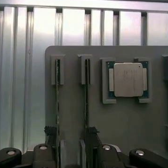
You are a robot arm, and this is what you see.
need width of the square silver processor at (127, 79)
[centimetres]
3.8 centimetres
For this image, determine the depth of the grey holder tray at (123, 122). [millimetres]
245 millimetres
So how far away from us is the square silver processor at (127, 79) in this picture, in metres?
0.233 metres
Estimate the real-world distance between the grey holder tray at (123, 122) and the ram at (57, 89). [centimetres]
10.2 centimetres
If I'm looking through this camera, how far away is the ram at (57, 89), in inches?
8.8 inches
